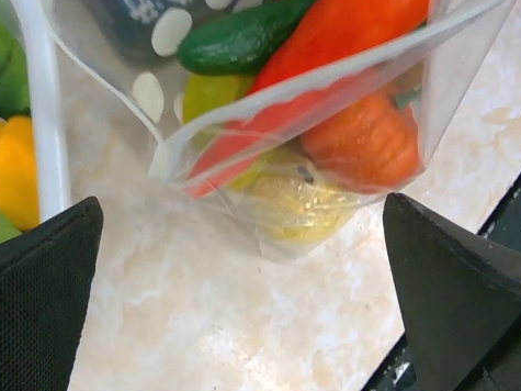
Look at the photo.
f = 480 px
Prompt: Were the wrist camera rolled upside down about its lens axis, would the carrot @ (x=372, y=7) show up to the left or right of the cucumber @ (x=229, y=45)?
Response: left

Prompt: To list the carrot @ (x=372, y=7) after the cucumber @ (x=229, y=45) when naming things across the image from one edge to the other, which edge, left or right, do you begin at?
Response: left

